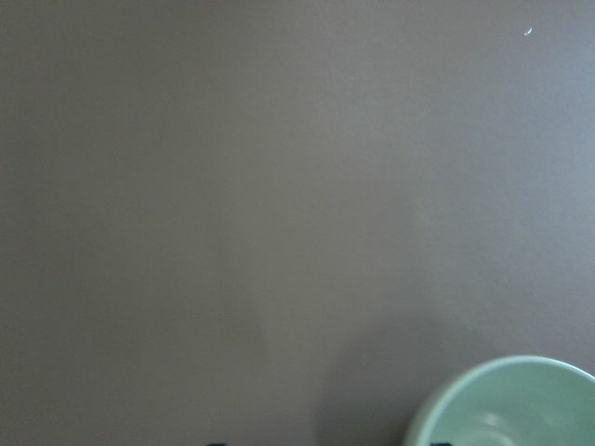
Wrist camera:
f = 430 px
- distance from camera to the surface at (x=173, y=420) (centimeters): 22.6
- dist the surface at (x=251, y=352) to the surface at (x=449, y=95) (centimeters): 21.4
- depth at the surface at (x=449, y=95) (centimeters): 29.7
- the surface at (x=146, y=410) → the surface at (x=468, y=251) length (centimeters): 20.7
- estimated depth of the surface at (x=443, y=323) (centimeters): 25.8
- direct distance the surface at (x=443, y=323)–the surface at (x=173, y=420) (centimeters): 16.1
